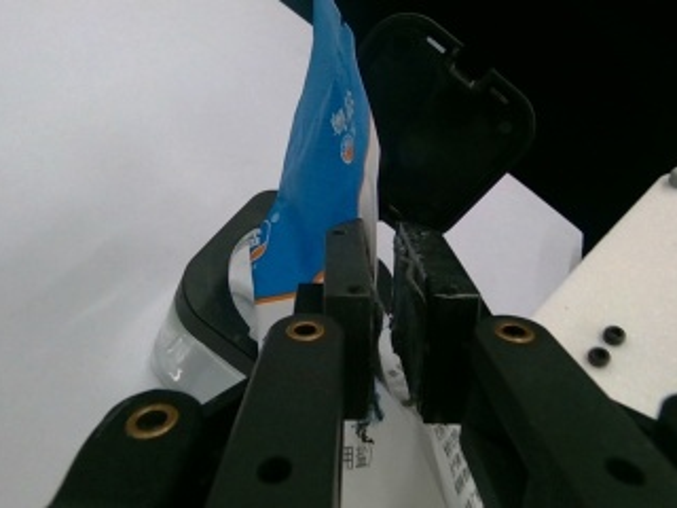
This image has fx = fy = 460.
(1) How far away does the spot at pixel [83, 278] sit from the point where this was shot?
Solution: 0.219 m
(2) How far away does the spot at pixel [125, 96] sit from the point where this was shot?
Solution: 0.288 m
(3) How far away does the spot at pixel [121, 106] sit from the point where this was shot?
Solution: 0.283 m
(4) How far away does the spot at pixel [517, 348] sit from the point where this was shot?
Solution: 0.070 m
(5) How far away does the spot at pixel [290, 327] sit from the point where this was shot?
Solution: 0.075 m
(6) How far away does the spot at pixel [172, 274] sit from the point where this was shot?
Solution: 0.242 m
